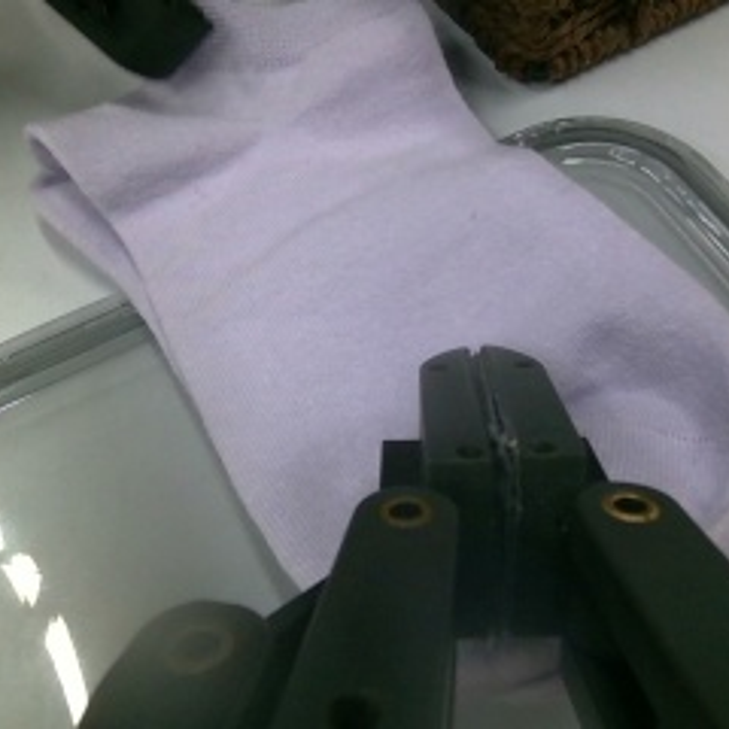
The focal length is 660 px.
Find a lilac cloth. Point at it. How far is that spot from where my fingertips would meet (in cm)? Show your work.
Where the fingertips would meet: pixel (470, 401), depth ≈ 11.2 cm
Lilac cloth: pixel (332, 241), depth ≈ 12.8 cm
Ahead = object depth - fingertip depth = 12.8 - 11.2 = 1.6 cm
Right of the fingertips ≈ -2.5 cm
Down from the fingertips ≈ -3.0 cm
Distance = sqrt(ahead^2 + right^2 + down^2) = sqrt(1.6^2 + (-2.5)^2 + (-3.0)^2) = 4.2 cm
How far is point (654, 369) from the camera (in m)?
0.099
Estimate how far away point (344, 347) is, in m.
0.113
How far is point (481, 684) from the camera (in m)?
0.085
